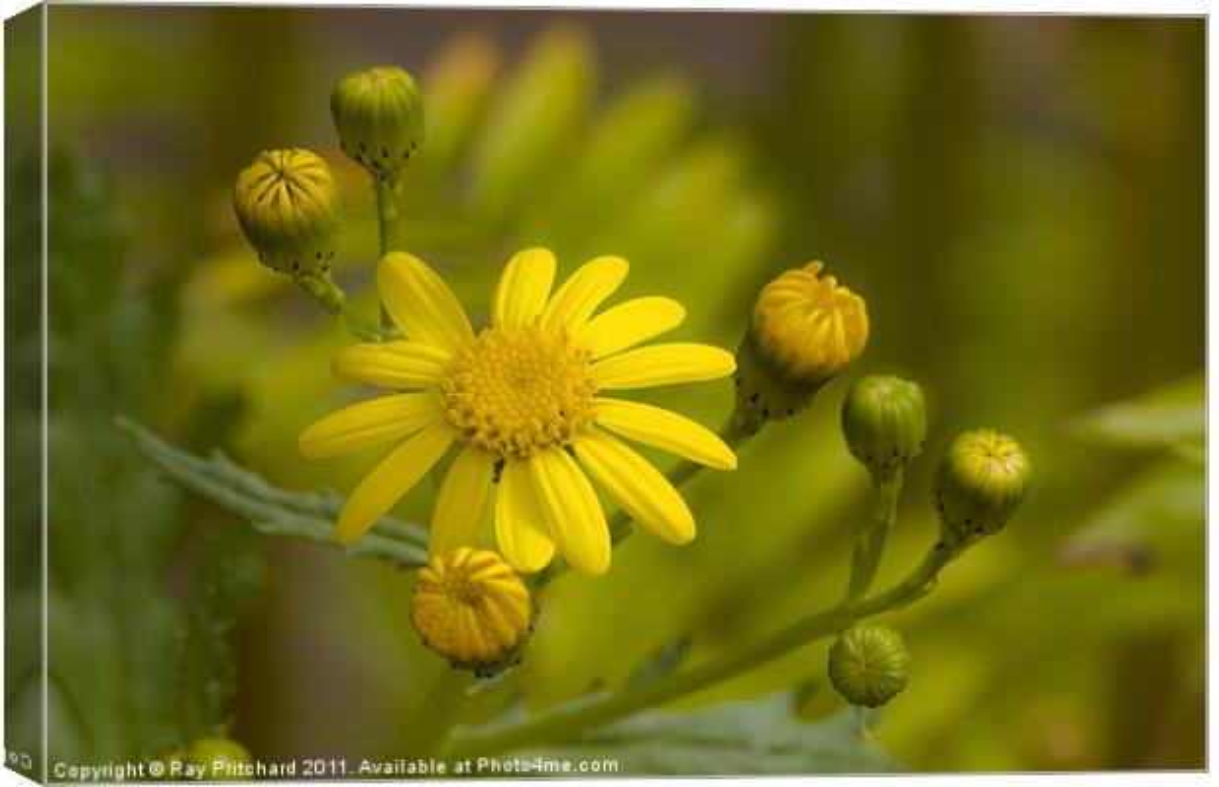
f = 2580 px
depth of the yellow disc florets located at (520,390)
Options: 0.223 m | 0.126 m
0.126 m
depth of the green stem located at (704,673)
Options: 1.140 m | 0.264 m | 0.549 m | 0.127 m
0.127 m
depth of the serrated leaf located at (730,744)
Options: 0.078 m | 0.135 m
0.135 m
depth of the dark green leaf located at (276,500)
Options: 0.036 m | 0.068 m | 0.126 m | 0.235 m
0.126 m
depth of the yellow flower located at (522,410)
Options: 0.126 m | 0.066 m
0.126 m
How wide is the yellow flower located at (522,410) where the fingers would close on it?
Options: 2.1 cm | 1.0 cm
2.1 cm
